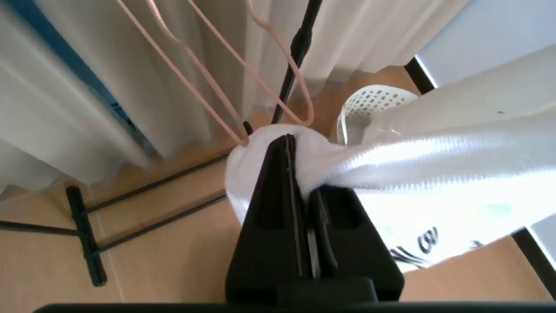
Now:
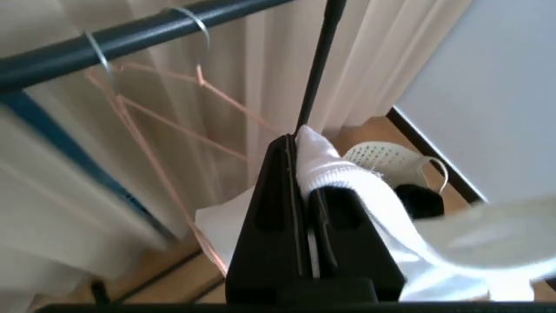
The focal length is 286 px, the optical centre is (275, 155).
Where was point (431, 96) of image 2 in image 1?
[460, 48]
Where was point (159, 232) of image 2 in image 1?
[141, 147]
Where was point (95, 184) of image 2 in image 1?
[56, 58]
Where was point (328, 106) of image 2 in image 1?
[345, 32]
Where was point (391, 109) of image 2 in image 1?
[412, 58]
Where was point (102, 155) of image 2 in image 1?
[59, 13]
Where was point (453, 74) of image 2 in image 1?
[494, 22]
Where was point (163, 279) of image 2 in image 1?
[142, 194]
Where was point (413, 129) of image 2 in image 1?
[430, 84]
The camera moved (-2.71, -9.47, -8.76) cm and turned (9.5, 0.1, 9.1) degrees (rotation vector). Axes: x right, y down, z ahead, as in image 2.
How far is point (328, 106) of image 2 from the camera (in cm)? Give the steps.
Match in image 1: (345, 32)
Lens distortion: small
With the camera's turn undone = (345, 32) rotated by (-9.5, -0.1, -9.1) degrees = (325, 76)
Disparity in y = 76 - 106 = -30 px
Pixels from centre = 76 - 155 = -79 px
Depth = (focal length * move down - pixels from centre * move ahead) / disparity = (286 * (-9.47) - (-79) * (-8.76)) / (-30) = (-2708.42 - 692.04) / (-30) = -3400.46 / (-30) = 113.3 cm
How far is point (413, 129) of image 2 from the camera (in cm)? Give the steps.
Match in image 1: (430, 84)
Lens distortion: small
With the camera's turn undone = (430, 84) rotated by (-9.5, -0.1, -9.1) degrees = (415, 110)
Disparity in y = 110 - 129 = -19 px
Pixels from centre = 110 - 155 = -45 px
Depth = (focal length * move down - pixels from centre * move ahead) / disparity = (286 * (-9.47) - (-45) * (-8.76)) / (-19) = (-2708.42 - 394.2) / (-19) = -3102.62 / (-19) = 163.3 cm
